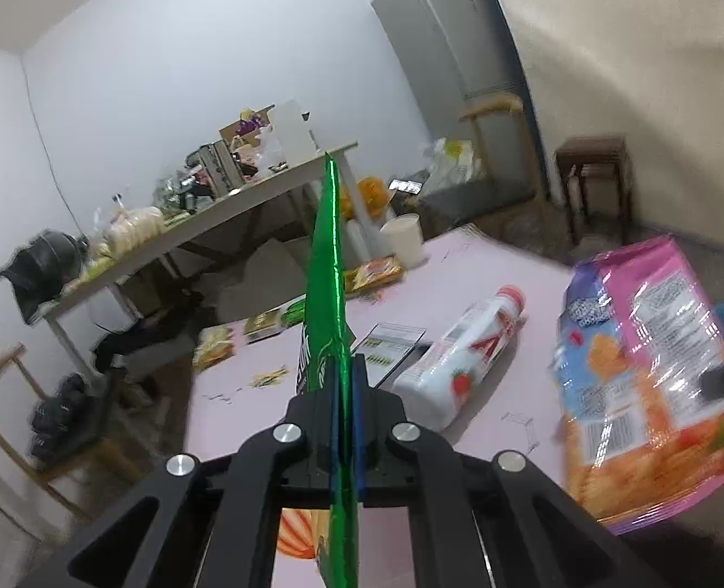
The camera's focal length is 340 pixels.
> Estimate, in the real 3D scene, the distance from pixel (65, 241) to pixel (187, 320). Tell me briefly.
Somewhere around 54.7 centimeters.
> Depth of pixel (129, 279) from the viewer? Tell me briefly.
144.7 centimeters.
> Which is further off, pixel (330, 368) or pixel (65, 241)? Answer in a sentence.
Pixel (65, 241) is further away.
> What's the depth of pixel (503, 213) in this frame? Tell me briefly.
About 97.4 centimeters from the camera.
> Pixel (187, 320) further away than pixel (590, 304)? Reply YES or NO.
YES
